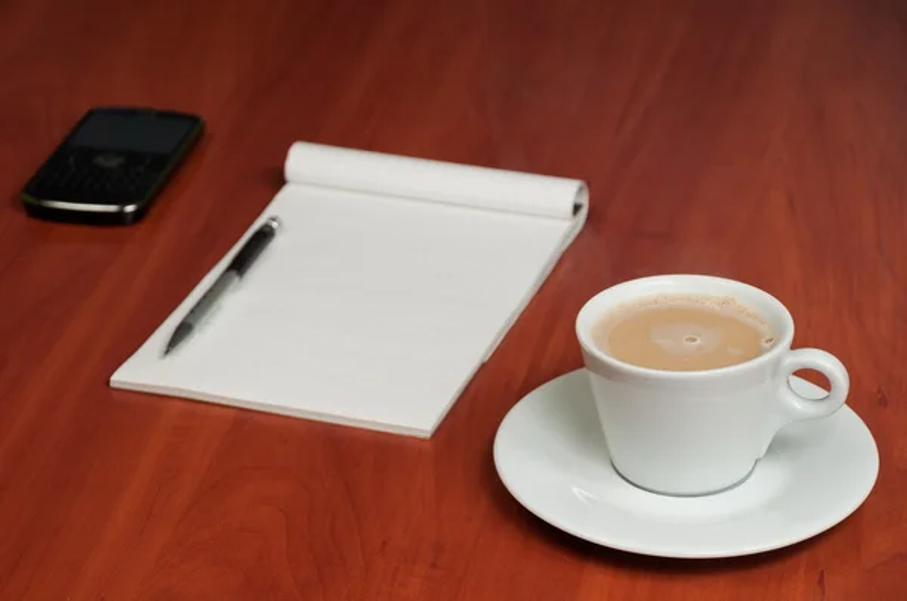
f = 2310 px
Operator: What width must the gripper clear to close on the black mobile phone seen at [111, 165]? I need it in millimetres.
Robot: 62
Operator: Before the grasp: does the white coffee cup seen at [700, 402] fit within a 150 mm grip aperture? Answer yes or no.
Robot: yes
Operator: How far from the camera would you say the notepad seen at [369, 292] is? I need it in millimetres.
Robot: 1116
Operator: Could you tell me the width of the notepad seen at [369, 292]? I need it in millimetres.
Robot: 154
